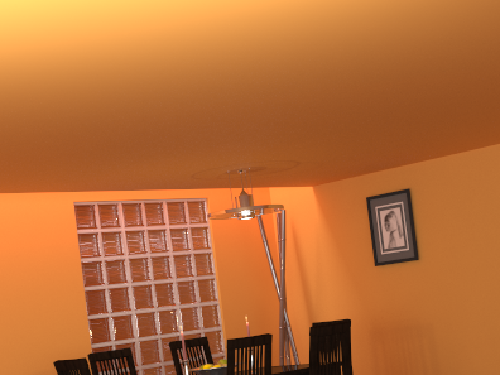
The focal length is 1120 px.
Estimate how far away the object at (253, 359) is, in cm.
625.7
